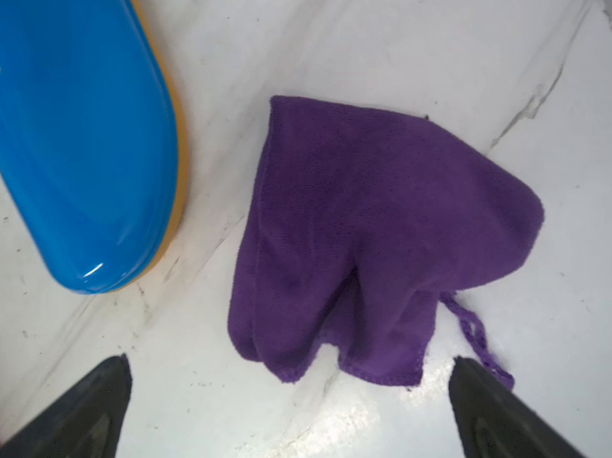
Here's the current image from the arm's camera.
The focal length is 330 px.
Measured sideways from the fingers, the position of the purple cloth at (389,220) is 37 millimeters right.
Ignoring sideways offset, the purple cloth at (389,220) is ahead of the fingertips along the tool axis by 62 millimeters.
